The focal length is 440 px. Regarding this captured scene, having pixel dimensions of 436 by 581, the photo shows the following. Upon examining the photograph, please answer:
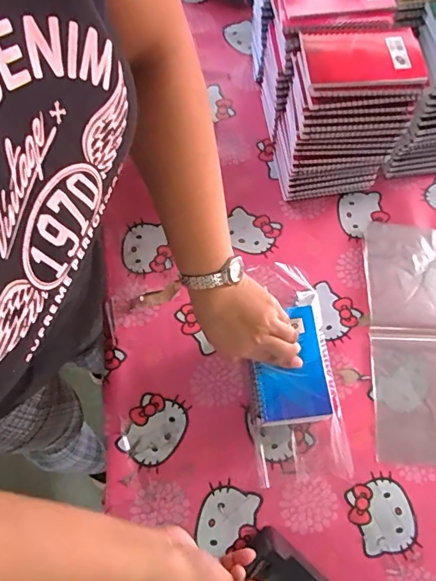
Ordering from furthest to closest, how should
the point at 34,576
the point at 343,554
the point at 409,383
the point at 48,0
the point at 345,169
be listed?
the point at 345,169 → the point at 409,383 → the point at 343,554 → the point at 34,576 → the point at 48,0

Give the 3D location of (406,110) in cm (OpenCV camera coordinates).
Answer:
(21.9, -20.7, 51.3)

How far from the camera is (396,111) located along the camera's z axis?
512mm

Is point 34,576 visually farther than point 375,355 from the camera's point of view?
No

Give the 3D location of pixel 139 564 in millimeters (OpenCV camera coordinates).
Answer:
(-61, 213, 330)

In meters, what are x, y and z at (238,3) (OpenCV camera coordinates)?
(0.037, -0.498, 0.784)

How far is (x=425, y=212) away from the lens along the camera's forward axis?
25.55 inches

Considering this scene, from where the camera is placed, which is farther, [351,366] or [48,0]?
[351,366]

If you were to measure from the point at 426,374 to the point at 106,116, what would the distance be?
49.1 centimetres

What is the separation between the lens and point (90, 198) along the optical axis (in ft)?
0.87

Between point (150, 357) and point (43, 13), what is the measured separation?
41.7 centimetres

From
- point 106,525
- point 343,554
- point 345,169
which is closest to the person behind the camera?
point 106,525

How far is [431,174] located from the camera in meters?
0.67

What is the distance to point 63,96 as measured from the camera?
0.23 m

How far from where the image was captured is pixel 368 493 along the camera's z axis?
1.651 ft

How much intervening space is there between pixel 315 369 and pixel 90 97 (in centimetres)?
37.5

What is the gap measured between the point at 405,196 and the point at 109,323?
0.47m

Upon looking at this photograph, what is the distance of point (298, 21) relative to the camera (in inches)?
20.99

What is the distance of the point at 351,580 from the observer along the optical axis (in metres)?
0.47

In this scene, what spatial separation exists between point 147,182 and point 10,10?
0.22 meters

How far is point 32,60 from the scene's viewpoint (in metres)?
0.21

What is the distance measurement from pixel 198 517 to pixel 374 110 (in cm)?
51.0

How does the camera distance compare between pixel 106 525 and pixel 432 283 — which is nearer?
pixel 106 525
